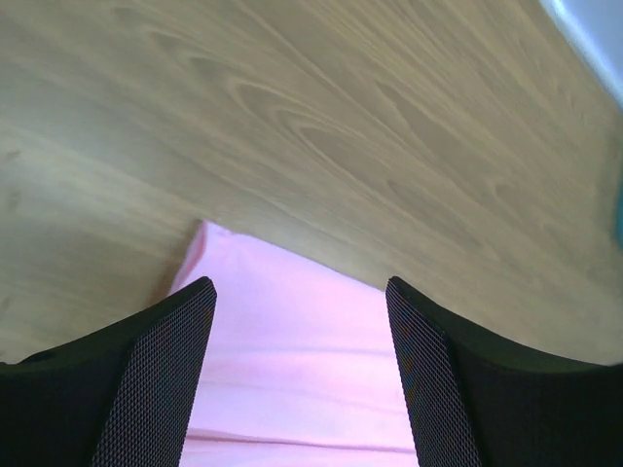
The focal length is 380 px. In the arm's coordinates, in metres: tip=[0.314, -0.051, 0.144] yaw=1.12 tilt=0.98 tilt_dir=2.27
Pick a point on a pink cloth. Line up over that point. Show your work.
Pink cloth: pixel (299, 389)
Spot straight below the gripper: (206, 258)
Error right in the picture ~ 0.073 m
Error up in the picture ~ -0.111 m
Picture right, in the arm's axes = (cos(yaw), sin(yaw)) = (cos(1.12), sin(1.12)) = (0.436, 0.900)
Picture up, in the arm's axes = (-sin(yaw), cos(yaw)) = (-0.900, 0.436)
Move = error right * picture right + error up * picture up = 0.073 * (0.436, 0.900) + (-0.111) * (-0.900, 0.436) = (0.132, 0.017) m
Target = tip + move = (0.314, -0.051) + (0.132, 0.017) = (0.446, -0.034) m
Length of the move = sqrt(0.132**2 + 0.017**2) = 0.133 m
Lined up already (within 0.02 m)? 0.133 >= 0.02, so no
